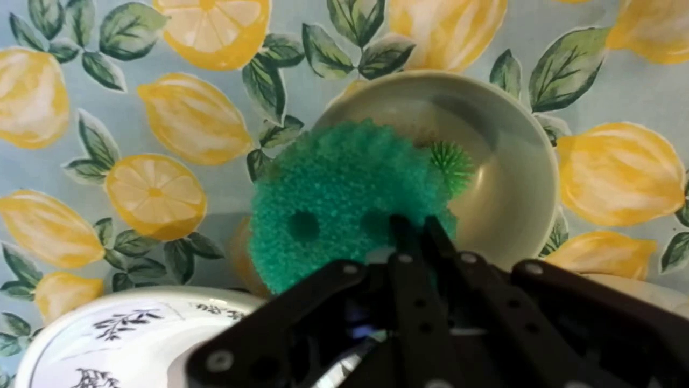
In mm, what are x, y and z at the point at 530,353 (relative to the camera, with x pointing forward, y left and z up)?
(78, -36, -31)

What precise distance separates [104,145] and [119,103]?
0.038 metres

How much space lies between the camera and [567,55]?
24.6cm

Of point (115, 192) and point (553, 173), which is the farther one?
point (115, 192)

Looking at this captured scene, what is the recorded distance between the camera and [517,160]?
25.7 centimetres

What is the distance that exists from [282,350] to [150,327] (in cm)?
31.2

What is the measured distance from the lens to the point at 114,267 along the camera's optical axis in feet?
1.144

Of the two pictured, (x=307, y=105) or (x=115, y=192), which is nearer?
(x=307, y=105)

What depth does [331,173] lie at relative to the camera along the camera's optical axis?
162 mm

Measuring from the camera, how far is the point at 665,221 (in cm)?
27.7

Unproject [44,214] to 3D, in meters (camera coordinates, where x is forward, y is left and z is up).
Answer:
(0.335, 0.256, -0.017)

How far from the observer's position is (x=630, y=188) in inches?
10.69

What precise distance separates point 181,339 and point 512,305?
0.337 meters

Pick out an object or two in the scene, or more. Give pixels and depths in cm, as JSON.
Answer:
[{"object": "green sponge", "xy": [317, 188], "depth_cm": 16.3}]

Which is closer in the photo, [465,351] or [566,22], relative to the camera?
[465,351]

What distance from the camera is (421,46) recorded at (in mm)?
253

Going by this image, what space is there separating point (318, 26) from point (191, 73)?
0.316ft

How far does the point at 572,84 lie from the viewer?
25.2cm
